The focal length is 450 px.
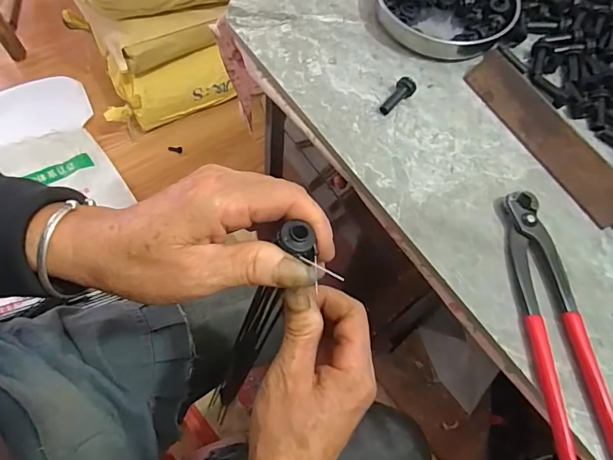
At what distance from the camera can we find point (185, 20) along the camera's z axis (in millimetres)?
1151

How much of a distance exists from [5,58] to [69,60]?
270 millimetres

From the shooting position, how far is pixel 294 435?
23.9 cm

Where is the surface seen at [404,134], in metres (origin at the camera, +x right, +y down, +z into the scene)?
(0.089, -0.087, 0.411)

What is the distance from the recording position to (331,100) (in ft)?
1.365

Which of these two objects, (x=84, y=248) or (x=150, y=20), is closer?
(x=84, y=248)

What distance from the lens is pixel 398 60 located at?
0.449 metres

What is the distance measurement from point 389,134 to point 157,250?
0.265m

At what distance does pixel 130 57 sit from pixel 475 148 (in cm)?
98.3

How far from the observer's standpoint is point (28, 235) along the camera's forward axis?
0.755ft

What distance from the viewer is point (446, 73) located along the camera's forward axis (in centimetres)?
44.7

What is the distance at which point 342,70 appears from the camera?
0.436 metres

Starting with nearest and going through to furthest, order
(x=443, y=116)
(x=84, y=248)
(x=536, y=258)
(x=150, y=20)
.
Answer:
(x=84, y=248)
(x=536, y=258)
(x=443, y=116)
(x=150, y=20)

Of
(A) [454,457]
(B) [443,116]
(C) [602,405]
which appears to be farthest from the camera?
(A) [454,457]

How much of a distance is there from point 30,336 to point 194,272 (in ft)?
1.117

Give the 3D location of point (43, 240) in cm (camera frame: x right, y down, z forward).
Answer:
(-13.9, 0.6, 22.9)

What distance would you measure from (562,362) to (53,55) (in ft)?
5.499

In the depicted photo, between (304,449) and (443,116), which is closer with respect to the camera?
(304,449)

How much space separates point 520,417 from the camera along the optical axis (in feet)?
3.439

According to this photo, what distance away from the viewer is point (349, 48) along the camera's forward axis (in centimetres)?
45.2

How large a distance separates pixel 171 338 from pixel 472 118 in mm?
396

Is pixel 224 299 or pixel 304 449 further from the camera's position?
pixel 224 299

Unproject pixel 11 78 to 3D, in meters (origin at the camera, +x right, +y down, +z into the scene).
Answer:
(-1.017, -0.523, 1.487)
